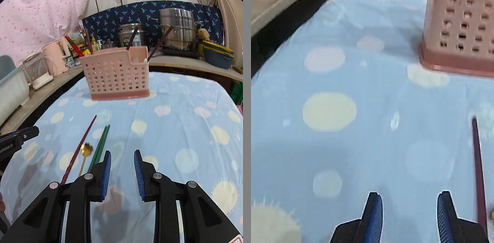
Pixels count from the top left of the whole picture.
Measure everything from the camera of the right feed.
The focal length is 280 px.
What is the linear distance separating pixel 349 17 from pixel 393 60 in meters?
0.13

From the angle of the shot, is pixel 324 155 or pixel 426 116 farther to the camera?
pixel 426 116

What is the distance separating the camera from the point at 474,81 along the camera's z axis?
11.87 inches

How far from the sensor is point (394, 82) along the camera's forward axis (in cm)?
29.7

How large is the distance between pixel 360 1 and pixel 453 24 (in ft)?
0.76

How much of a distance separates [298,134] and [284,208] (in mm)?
73

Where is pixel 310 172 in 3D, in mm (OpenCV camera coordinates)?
(-51, 41, 224)

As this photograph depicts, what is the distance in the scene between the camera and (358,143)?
0.24 meters

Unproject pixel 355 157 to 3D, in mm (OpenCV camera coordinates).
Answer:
(-15, 30, 234)

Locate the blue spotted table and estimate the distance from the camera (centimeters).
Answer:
(326, 150), 23.9 centimeters

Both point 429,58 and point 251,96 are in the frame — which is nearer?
point 251,96

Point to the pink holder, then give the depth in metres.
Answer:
[493, 21], 0.265 metres

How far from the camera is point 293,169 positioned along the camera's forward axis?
225mm

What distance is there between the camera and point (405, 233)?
0.19 metres

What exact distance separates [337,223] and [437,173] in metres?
0.09

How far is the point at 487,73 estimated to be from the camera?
31.2cm

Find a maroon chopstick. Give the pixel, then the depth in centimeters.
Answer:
(477,177), 21.6 centimeters

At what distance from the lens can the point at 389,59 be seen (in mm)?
325

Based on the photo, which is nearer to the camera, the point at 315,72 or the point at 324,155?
the point at 324,155

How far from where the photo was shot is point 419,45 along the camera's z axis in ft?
1.16
